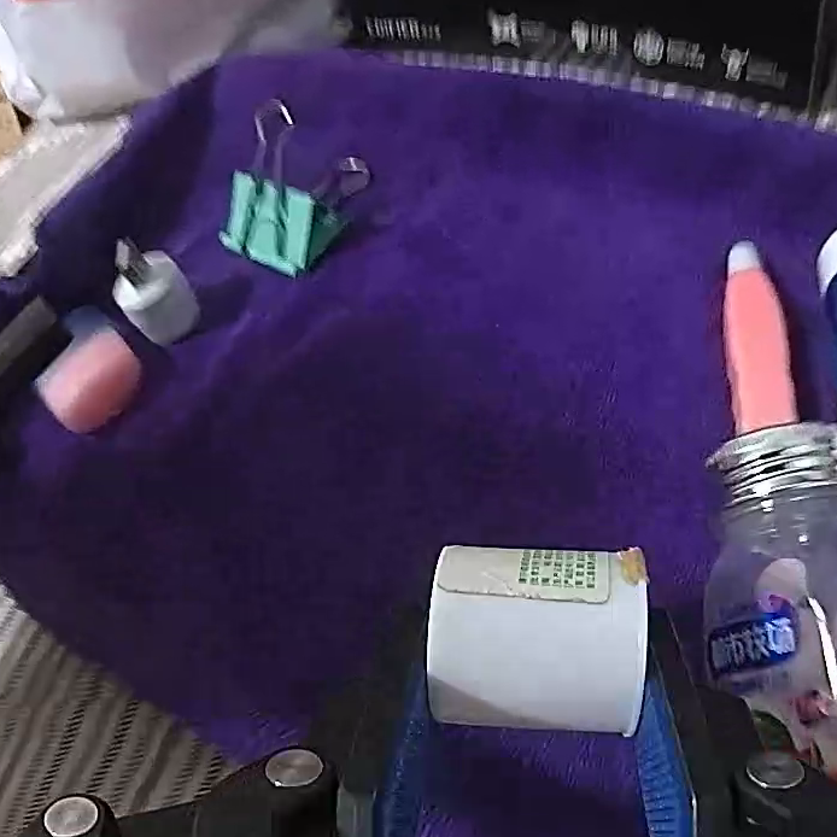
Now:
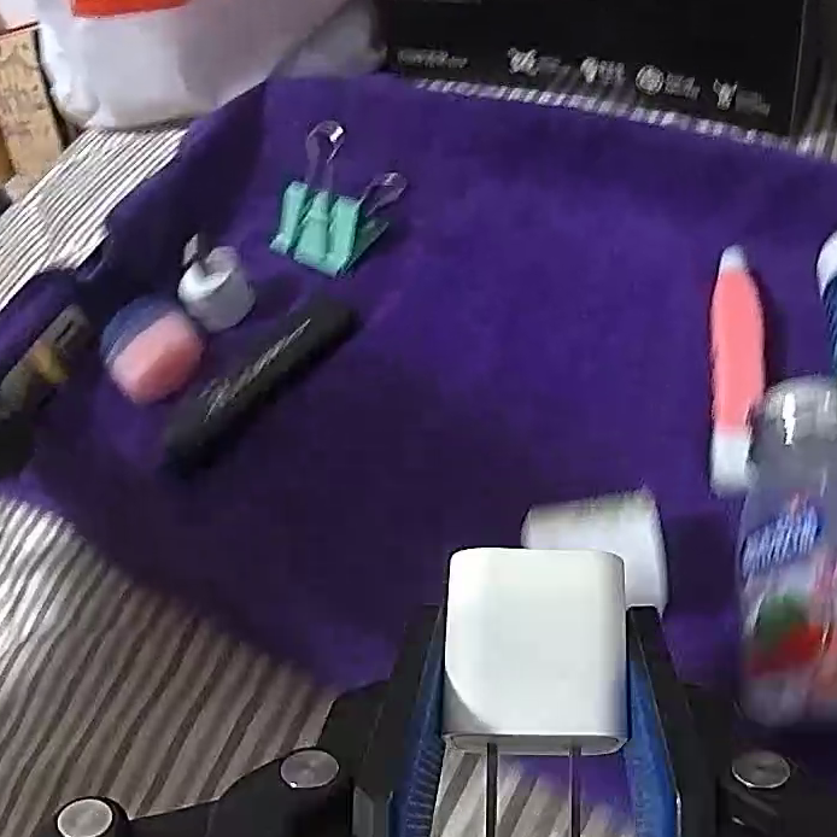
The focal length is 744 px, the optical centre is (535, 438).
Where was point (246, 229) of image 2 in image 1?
[198, 227]
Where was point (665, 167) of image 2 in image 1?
[667, 148]
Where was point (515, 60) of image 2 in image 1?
[497, 29]
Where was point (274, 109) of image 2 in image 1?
[225, 91]
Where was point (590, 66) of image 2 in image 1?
[580, 33]
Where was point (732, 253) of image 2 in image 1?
[743, 249]
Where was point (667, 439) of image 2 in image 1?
[679, 476]
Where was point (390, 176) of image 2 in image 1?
[353, 163]
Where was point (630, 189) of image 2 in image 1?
[628, 173]
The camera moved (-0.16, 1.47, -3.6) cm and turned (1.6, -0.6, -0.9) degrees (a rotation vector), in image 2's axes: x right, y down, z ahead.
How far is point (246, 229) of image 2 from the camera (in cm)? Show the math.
Match in image 1: (198, 227)
Lens distortion: too large to triangulate
Depth by eye ≈ 29.6 cm
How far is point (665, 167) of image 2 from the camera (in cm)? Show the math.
Match in image 1: (667, 148)
Lens distortion: too large to triangulate
Depth by eye ≈ 25.3 cm
